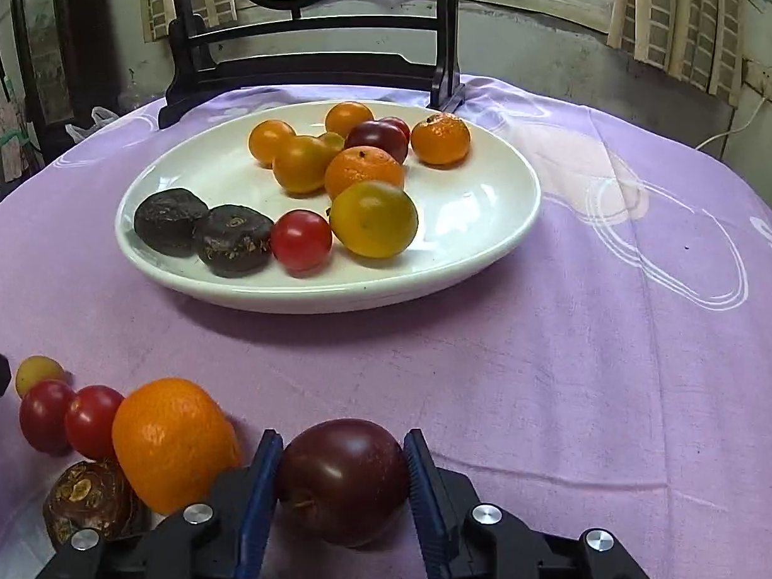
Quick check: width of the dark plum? About 36 mm
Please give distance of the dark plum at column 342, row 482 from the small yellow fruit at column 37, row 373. About 154 mm
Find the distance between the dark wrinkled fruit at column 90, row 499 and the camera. About 104 mm
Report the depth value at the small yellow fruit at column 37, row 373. About 142 mm
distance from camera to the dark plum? About 96 mm
